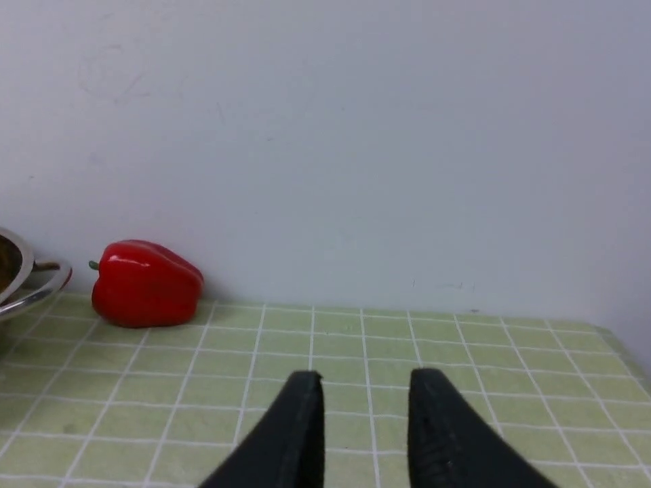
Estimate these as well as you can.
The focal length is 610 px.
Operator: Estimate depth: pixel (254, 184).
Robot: About 574 mm.
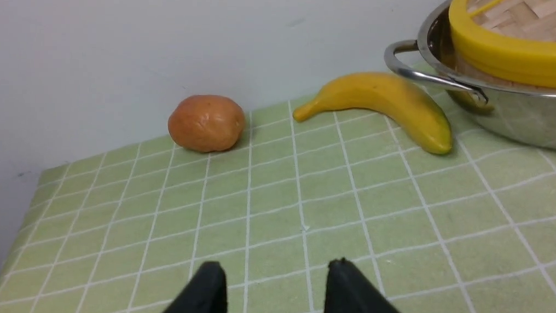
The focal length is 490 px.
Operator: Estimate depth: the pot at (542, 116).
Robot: About 344 mm.
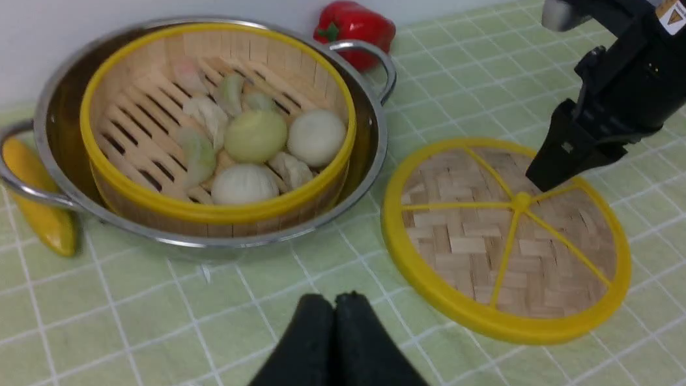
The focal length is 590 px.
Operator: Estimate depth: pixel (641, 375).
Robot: About 472 mm.
